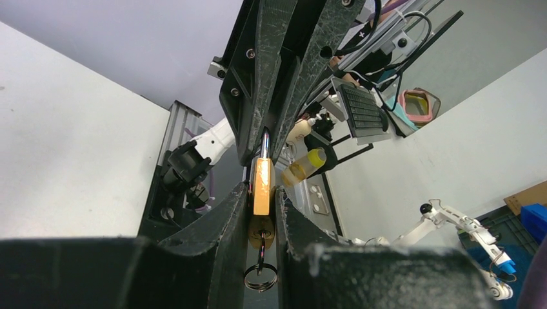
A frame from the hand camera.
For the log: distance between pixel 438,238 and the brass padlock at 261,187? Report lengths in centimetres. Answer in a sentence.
The real-world distance between pixel 438,238 and the brass padlock at 261,187 is approximately 230.4 centimetres.
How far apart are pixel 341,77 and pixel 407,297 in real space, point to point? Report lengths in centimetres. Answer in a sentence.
The distance from pixel 341,77 to pixel 407,297 is 82.6 centimetres.
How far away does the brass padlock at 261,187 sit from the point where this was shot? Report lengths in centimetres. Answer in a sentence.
The brass padlock at 261,187 lies at roughly 12.4 centimetres from the camera.
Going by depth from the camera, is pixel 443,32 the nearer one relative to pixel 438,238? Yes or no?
Yes.
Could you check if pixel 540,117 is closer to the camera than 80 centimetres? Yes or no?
No.
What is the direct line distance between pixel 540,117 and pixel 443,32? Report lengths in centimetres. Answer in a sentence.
The real-world distance between pixel 540,117 and pixel 443,32 is approximately 197.2 centimetres.
